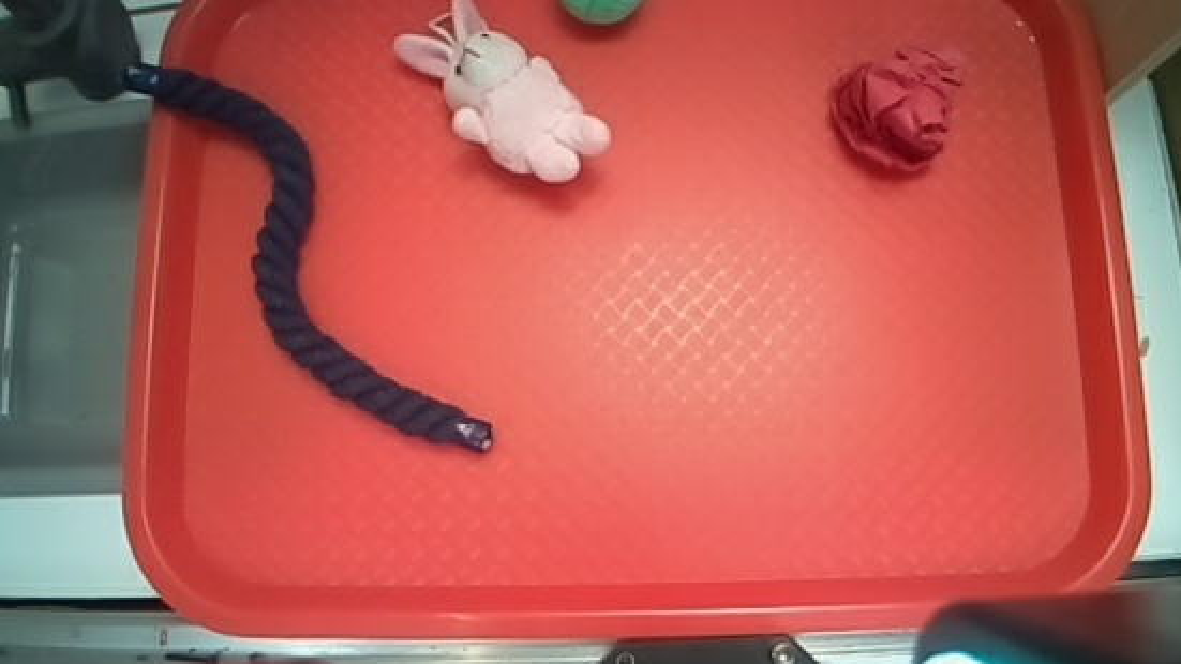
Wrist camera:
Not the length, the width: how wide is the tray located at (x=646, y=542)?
~10.0 inches
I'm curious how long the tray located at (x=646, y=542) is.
~15.8 inches
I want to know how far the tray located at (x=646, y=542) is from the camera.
~11.0 inches
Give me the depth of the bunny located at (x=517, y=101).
~10.4 inches
